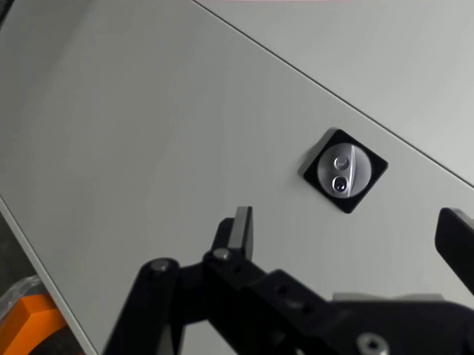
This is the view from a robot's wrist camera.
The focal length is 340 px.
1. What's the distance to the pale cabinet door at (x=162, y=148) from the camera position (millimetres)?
approximately 623 millimetres
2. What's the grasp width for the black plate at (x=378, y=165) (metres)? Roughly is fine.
approximately 0.10 metres
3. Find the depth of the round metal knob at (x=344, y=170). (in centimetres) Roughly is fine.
approximately 47 centimetres
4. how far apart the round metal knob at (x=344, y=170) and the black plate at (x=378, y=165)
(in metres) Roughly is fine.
approximately 0.05 metres
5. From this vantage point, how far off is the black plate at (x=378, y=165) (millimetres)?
approximately 467 millimetres
